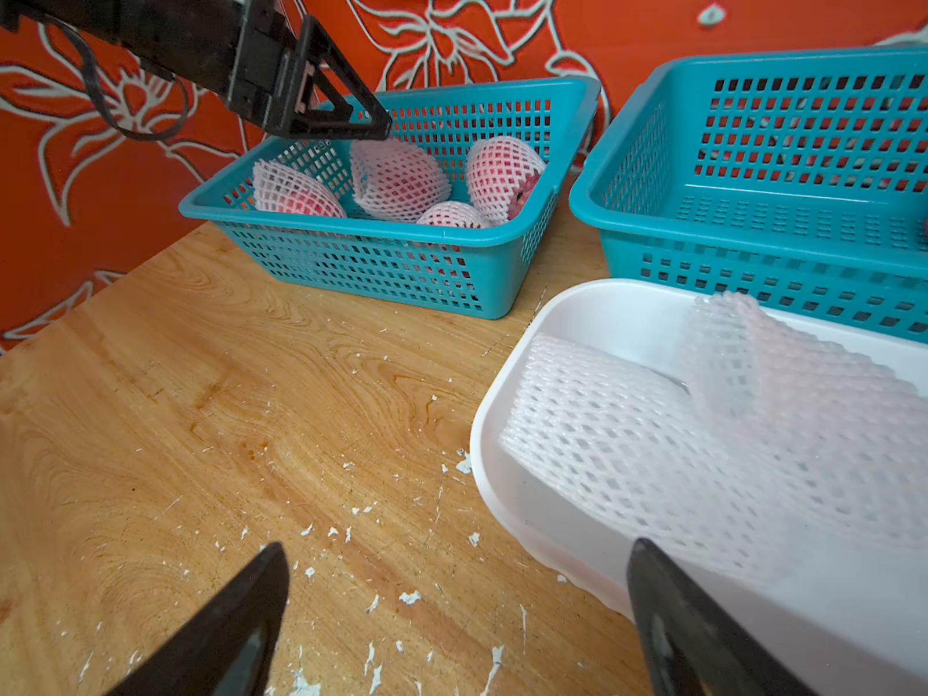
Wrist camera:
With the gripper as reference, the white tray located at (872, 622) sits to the right.
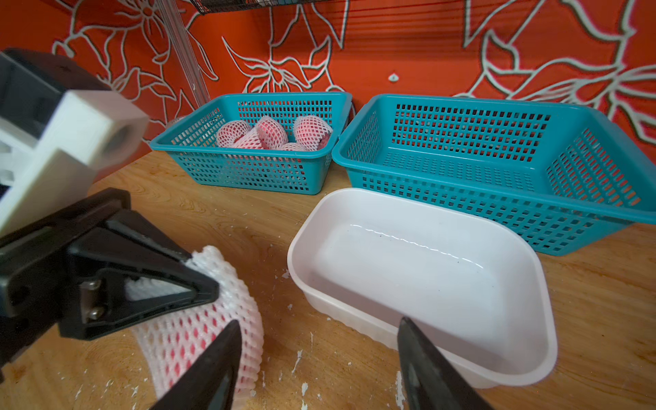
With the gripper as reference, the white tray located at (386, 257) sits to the right.
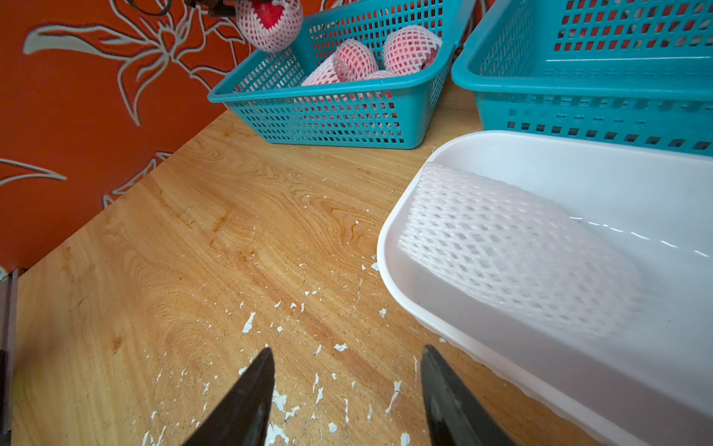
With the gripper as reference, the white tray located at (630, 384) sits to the right.
